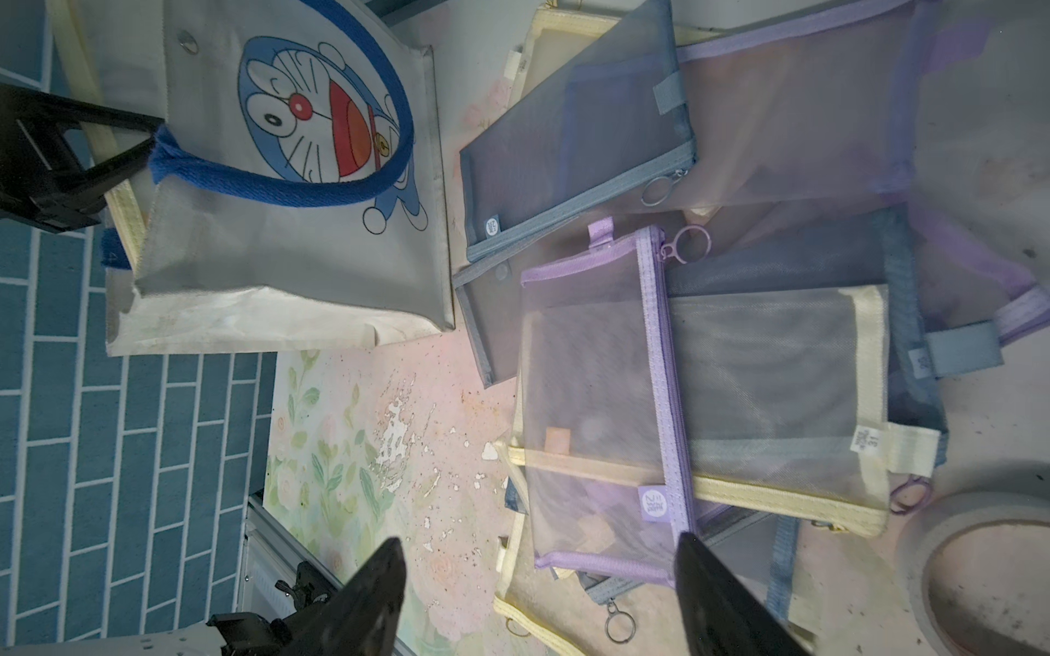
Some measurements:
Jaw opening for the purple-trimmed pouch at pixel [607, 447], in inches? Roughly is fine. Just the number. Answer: 4
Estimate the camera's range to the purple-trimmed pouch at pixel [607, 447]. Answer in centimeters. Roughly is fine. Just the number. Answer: 25
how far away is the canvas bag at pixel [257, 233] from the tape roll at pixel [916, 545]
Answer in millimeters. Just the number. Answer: 442
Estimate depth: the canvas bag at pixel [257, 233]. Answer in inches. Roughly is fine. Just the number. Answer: 10
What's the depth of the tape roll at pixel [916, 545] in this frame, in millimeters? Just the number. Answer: 194
